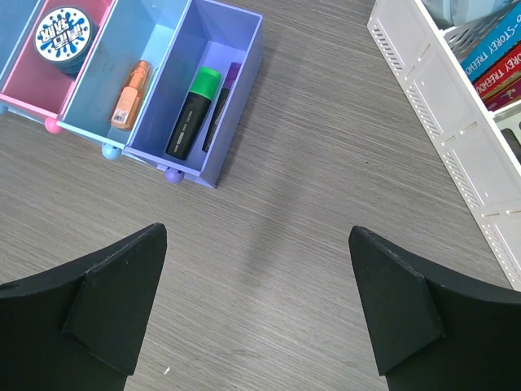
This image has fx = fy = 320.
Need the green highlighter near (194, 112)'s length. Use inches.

4.2

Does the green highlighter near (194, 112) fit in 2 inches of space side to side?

yes

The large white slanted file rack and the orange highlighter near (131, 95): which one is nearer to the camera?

large white slanted file rack

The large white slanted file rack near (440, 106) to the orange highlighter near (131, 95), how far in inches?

12.7

